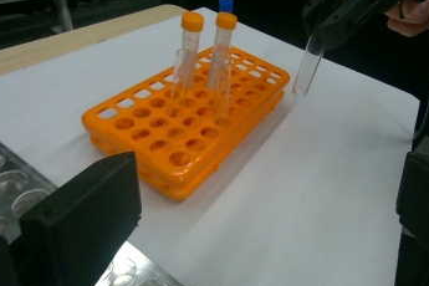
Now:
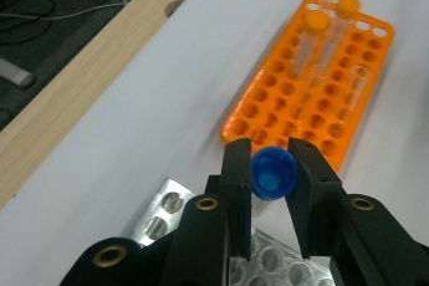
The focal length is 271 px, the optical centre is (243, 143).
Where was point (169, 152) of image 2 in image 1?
[28, 140]
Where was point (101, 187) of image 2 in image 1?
out of view
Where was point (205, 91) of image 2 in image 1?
[100, 98]
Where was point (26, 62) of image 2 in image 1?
out of view
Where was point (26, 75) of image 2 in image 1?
out of view
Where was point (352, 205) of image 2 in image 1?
on the gripper
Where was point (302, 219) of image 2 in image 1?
on the gripper
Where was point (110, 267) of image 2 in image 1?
on the gripper
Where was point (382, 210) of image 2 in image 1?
on the gripper
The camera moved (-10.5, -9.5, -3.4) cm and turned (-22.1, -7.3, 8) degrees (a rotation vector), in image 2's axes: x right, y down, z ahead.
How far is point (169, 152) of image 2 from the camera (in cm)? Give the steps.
Same point in image 1: (28, 140)
Lens distortion: small
Corrected for the turn = (28, 140) rotated by (22.1, 7.3, -8) degrees = (64, 63)
Disparity in x = 64 − 169 = -105 px
Pixels from centre = 64 − 243 = -179 px
Depth = (focal length × move right − pixels from centre × move ahead) ÷ disparity = (271 × (-10.5) − (-179) × (-3.4)) ÷ (-105) = (-2845.5 − 608.6) ÷ (-105) = -3454.1 ÷ (-105) = 32.9 cm
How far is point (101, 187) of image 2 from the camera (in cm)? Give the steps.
Same point in image 1: out of view, so can't triangulate
Depth ≈ 30.5 cm
